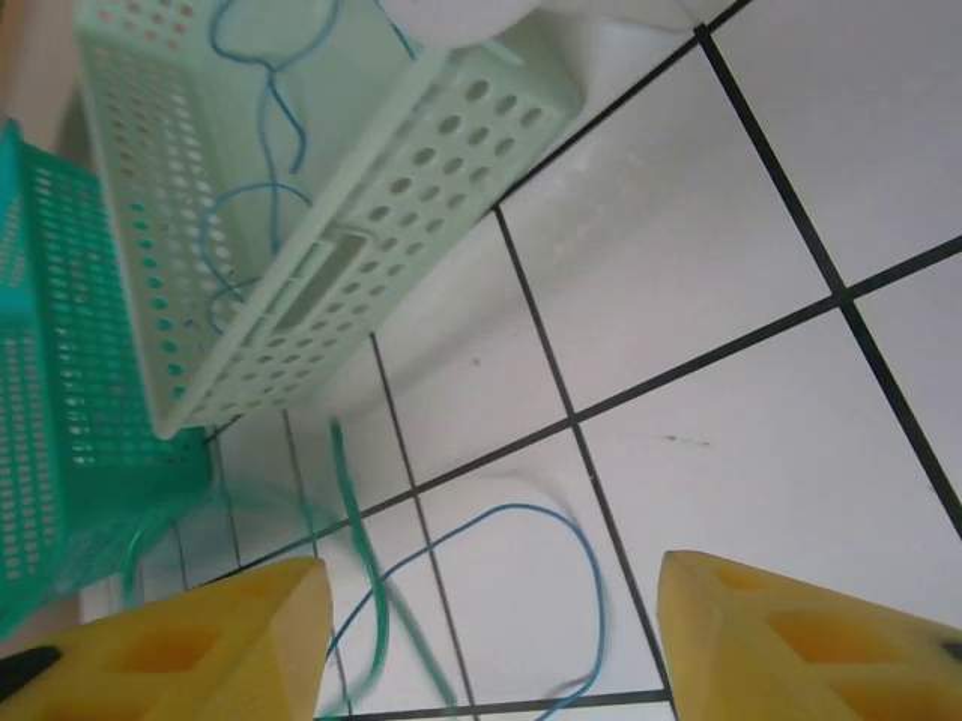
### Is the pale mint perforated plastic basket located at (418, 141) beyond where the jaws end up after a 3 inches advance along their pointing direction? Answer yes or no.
yes

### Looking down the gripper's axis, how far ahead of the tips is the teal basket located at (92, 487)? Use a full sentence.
The forward offset of the teal basket located at (92, 487) from the gripper's fingertips along the gripper's pointing direction is 8.7 inches.

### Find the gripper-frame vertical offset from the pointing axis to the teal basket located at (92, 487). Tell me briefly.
You'd move 6.1 inches down.

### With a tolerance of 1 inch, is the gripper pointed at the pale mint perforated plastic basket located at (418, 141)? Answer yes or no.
no

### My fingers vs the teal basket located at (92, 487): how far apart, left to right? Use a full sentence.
Seen from the wrist camera, the teal basket located at (92, 487) is offset from the fingertips by 9.5 inches left.

